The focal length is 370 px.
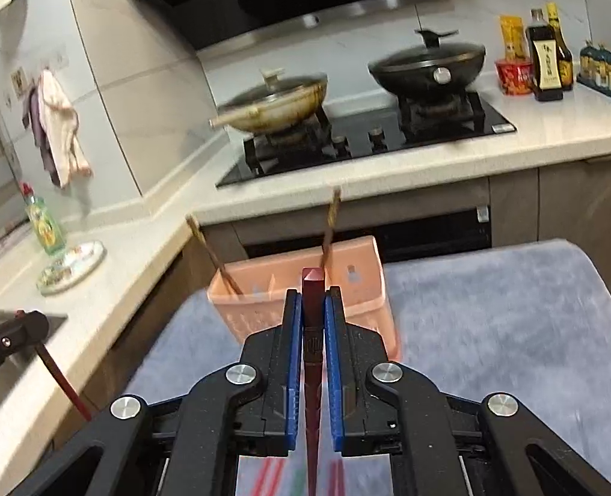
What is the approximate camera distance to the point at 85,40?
0.687 metres

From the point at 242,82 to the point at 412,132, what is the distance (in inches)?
27.65

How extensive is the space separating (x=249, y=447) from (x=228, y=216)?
818 mm

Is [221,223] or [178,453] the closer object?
[178,453]

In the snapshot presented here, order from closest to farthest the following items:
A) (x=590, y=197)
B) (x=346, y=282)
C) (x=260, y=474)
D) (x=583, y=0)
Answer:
(x=260, y=474)
(x=346, y=282)
(x=590, y=197)
(x=583, y=0)

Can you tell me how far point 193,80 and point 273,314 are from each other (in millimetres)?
1085

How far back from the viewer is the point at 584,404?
275 millimetres

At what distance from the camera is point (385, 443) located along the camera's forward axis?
2.64 inches

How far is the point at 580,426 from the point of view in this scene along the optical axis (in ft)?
0.851

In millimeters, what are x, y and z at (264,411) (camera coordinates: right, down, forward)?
(-9, 34, 73)

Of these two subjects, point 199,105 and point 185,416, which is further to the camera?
point 199,105

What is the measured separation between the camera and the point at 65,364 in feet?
1.583

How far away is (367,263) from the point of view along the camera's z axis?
40.0cm

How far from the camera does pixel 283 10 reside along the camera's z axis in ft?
3.282

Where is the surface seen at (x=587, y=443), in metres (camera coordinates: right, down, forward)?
(0.262, 0.196, 0.241)

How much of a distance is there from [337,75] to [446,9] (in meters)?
0.449

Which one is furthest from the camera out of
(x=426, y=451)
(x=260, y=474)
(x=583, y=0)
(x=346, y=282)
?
(x=583, y=0)

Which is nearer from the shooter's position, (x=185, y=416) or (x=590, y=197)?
(x=185, y=416)

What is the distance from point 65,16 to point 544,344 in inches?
44.54

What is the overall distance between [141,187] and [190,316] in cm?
44.0

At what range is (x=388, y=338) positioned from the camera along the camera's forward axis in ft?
1.331

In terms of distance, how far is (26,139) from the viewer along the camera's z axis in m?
0.866

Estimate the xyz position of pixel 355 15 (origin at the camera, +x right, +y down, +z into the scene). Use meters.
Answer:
(0.158, -0.734, 1.010)
